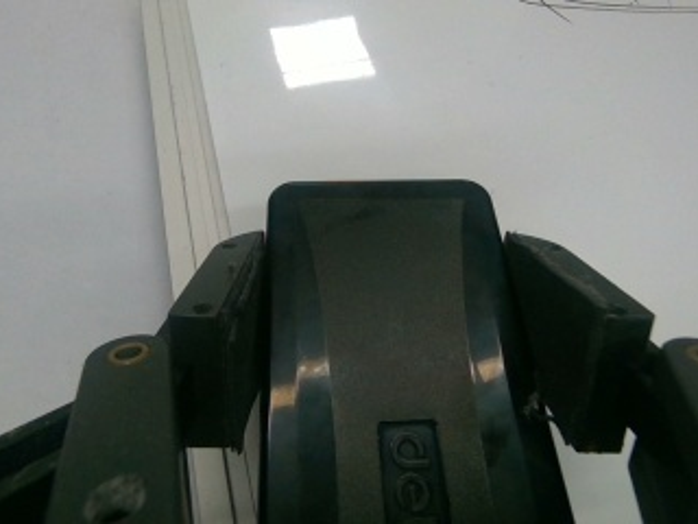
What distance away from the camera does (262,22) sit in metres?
0.178

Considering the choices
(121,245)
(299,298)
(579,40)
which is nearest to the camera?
(299,298)

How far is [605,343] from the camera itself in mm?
68

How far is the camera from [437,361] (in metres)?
0.080

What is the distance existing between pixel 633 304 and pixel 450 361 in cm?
2.8

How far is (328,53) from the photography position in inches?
6.81

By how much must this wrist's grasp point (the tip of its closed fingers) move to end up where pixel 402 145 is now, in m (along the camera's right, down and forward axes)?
(0.010, -0.040, 0.042)

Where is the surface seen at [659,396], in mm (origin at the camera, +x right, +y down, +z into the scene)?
(40, 17, 62)

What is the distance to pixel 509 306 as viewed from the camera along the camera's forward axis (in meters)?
0.088

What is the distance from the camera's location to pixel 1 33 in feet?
0.601

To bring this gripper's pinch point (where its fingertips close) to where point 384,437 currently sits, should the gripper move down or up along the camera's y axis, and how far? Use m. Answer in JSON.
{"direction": "down", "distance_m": 0.025}

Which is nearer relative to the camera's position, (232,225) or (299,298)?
(299,298)

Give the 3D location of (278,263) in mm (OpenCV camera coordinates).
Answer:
(-13, 0, 89)

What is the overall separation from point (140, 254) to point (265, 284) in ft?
0.215

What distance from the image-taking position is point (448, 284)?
0.287 feet

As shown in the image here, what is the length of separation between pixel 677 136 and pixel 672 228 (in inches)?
1.56

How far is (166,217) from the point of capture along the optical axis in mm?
128

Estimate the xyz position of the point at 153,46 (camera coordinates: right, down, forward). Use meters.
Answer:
(-0.069, -0.075, 0.163)

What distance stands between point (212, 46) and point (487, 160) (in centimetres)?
10.6

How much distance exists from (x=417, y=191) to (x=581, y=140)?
0.091m

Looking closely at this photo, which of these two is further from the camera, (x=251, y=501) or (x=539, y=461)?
(x=251, y=501)

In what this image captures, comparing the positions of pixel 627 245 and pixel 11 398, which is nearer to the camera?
pixel 11 398

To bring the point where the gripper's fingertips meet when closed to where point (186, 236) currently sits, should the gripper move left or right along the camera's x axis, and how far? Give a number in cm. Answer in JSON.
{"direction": "left", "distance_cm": 5.0}

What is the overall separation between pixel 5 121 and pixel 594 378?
0.629 ft

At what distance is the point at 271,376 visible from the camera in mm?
78

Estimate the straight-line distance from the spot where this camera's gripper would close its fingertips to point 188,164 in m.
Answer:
0.067

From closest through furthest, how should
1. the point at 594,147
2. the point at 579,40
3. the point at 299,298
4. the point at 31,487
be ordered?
the point at 31,487
the point at 299,298
the point at 594,147
the point at 579,40
